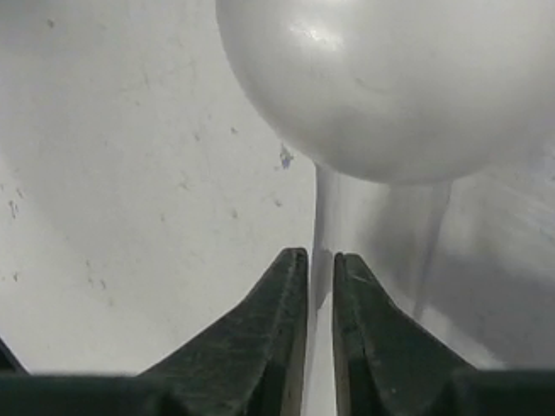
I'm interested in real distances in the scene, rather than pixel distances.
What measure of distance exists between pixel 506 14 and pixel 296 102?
0.134 ft

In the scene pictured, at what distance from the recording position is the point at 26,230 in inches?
12.55

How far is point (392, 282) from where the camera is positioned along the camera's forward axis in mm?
154

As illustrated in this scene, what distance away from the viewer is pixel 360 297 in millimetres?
112

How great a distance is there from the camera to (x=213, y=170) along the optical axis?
7.68 inches

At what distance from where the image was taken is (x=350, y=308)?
0.110m

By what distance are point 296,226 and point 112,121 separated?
0.089 meters

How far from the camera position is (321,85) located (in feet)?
0.393

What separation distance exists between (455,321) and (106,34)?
14.3 centimetres

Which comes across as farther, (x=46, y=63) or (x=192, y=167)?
(x=46, y=63)

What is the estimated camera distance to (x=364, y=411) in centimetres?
7.7

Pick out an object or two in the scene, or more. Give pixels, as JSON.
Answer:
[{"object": "handle", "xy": [321, 340]}]

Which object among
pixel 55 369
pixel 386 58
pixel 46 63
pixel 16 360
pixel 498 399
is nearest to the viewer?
pixel 498 399

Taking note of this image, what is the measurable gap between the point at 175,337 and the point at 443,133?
0.152m

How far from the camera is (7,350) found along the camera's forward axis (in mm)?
400

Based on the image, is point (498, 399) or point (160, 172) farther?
point (160, 172)

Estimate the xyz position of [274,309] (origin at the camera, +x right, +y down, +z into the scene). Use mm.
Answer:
(0, 16, 107)

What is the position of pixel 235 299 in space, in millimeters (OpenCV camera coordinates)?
(-13, 28, 206)
